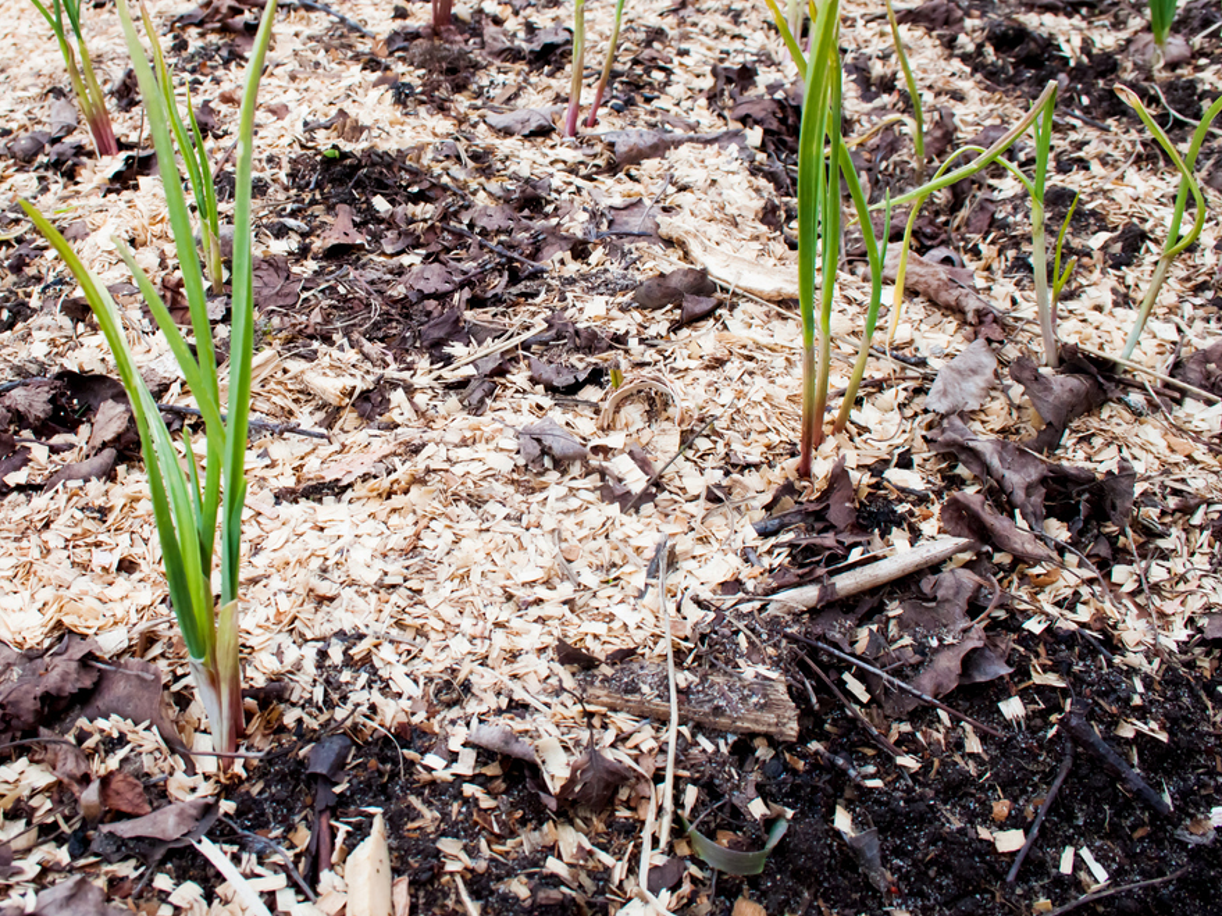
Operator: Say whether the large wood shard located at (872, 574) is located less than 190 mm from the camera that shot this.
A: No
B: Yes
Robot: A
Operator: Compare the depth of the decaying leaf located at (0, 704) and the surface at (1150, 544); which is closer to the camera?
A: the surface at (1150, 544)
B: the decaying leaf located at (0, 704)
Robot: B
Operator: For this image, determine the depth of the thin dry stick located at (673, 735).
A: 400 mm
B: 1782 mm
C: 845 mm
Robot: A
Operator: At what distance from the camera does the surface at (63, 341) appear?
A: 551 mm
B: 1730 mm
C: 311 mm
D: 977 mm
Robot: A
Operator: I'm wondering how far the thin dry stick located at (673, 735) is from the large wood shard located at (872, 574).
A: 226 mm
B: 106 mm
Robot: B
